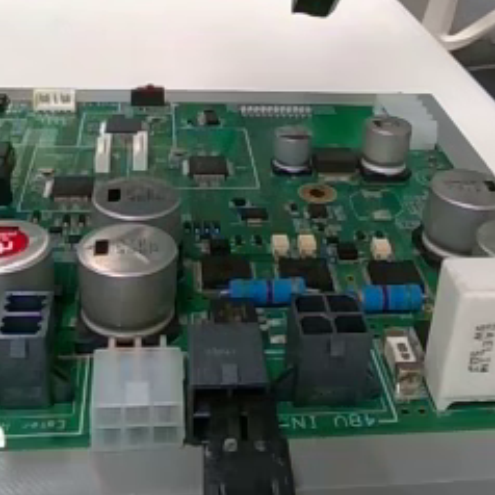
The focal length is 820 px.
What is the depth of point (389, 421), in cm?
13.8
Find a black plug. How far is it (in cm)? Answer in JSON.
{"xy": [248, 466], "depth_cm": 11.4}
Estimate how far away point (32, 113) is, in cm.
23.8
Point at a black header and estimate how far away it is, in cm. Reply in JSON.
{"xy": [233, 352], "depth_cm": 13.1}
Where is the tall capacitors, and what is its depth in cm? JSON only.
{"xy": [132, 269], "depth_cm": 14.3}
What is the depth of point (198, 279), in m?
0.17
